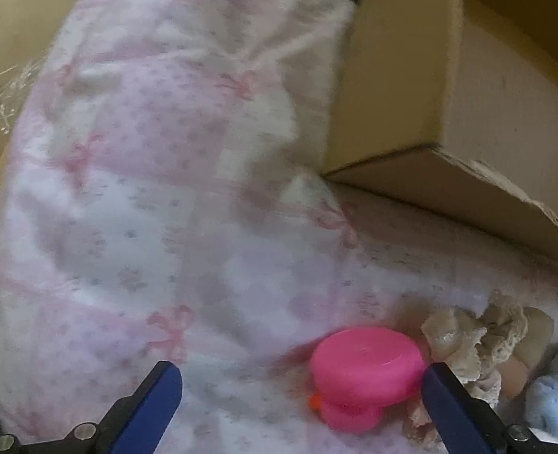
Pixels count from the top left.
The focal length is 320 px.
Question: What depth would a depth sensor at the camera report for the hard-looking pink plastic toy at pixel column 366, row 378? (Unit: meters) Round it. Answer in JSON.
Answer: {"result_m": 0.10}

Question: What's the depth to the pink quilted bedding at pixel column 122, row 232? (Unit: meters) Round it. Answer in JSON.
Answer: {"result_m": 0.13}

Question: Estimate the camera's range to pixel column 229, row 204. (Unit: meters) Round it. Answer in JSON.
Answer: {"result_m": 0.13}

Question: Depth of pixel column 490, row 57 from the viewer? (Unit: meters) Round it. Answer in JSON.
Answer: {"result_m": 0.17}

